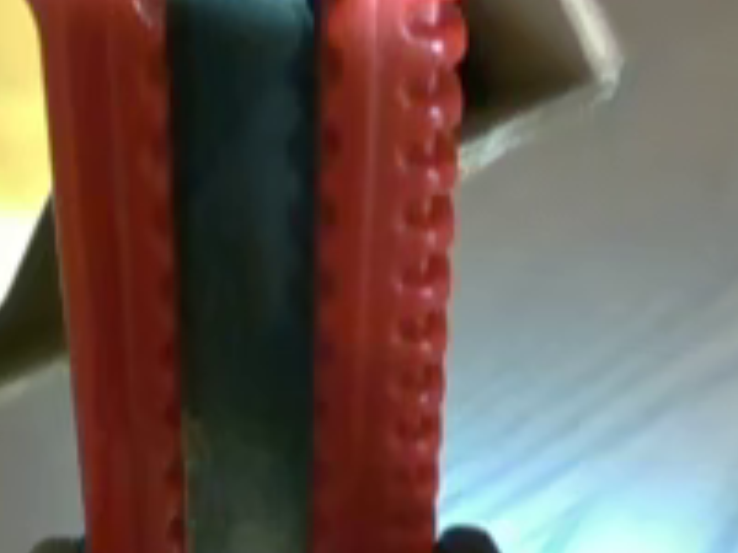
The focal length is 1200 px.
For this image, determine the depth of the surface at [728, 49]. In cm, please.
34.3
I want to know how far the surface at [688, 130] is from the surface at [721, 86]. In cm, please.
1.5
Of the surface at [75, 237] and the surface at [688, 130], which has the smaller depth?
surface at [75, 237]
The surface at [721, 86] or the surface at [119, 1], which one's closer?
surface at [119, 1]
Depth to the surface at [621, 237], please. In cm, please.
34.5
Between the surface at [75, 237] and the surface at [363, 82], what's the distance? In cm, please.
1.9
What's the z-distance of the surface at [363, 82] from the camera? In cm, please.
6.5
